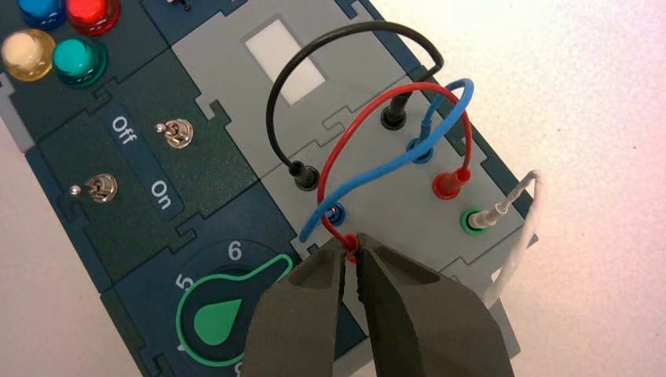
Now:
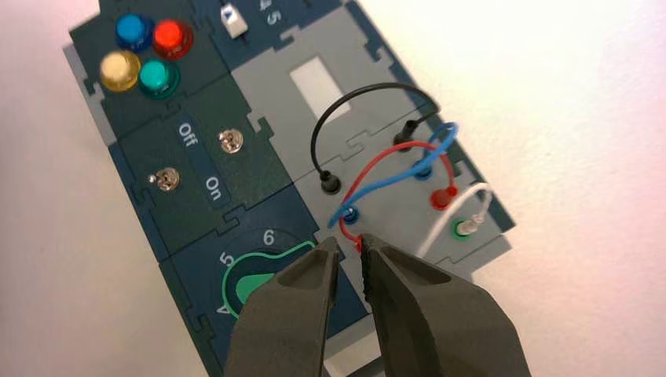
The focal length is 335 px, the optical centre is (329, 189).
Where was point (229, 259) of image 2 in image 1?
[188, 282]
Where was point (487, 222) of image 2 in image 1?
[509, 211]
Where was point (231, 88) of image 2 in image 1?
[173, 67]
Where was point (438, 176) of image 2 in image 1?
[442, 156]
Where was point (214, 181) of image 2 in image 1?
[162, 186]
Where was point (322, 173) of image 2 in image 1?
[291, 165]
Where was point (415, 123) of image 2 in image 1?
[407, 92]
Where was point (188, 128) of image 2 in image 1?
[123, 121]
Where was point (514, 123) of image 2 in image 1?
[520, 87]
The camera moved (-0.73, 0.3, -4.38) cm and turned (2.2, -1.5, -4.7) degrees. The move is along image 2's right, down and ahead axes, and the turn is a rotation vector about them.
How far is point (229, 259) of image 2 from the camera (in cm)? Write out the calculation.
Match in image 1: (188, 282)
Lens distortion: small
With the camera's turn undone = (188, 282) rotated by (-2.2, 1.5, 4.7) degrees = (189, 283)
Shift in x = 189 - 229 = -40 px
Pixels from centre = 189 - 329 = -140 px
Depth = (focal length · move right - pixels from centre · move ahead) / shift = (335 · (-0.73) - (-140) · (-4.38)) / (-40) = (-244.55 - 613.2) / (-40) = -857.75 / (-40) = 21.4 cm
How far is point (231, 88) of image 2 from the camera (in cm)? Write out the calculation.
Match in image 1: (173, 67)
Lens distortion: small
With the camera's turn undone = (173, 67) rotated by (-2.2, 1.5, 4.7) degrees = (195, 71)
Shift in x = 195 - 231 = -36 px
Pixels from centre = 195 - 329 = -134 px
Depth = (focal length · move right - pixels from centre · move ahead) / shift = (335 · (-0.73) - (-134) · (-4.38)) / (-36) = (-244.55 - 586.92) / (-36) = -831.47 / (-36) = 23.1 cm
